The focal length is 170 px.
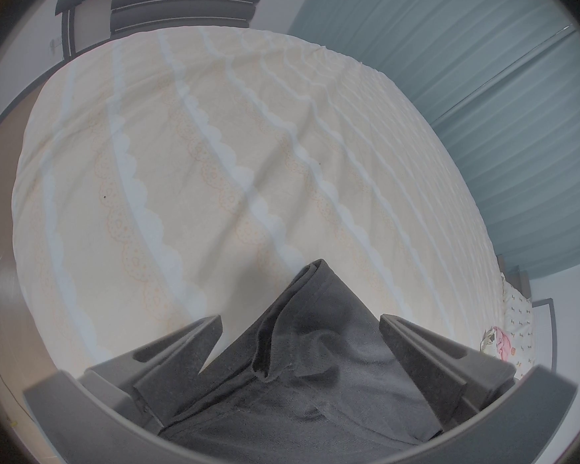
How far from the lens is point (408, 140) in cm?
36.8

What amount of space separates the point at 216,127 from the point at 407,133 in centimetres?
50.7

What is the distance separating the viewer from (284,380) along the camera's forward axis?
0.313 feet

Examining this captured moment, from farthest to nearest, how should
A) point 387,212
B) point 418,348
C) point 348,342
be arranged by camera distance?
point 387,212
point 348,342
point 418,348

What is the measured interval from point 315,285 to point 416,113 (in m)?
1.02

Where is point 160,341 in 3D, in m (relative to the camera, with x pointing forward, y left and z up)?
(0.055, 0.056, -0.046)

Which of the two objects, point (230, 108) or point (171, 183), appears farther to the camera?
point (230, 108)

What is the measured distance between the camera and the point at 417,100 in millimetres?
870

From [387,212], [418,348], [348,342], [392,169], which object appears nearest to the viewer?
[418,348]

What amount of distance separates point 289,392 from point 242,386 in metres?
0.03

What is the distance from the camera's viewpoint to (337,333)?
0.392 ft

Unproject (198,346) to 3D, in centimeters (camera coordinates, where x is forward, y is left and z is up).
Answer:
(6.7, 4.4, -5.4)

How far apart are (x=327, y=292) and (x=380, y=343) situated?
0.254ft

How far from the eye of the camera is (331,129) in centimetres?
21.6

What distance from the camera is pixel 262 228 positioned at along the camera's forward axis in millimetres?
131

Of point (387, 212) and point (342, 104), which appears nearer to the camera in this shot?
point (387, 212)

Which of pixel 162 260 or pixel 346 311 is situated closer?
pixel 162 260

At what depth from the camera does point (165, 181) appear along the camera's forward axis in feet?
0.36

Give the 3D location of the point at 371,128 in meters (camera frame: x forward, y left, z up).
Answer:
(0.280, -0.154, 0.200)

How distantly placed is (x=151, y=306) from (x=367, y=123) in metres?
0.40

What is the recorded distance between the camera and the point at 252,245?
12.4 centimetres

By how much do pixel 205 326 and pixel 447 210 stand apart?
53.1cm

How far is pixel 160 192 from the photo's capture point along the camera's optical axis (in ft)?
0.35
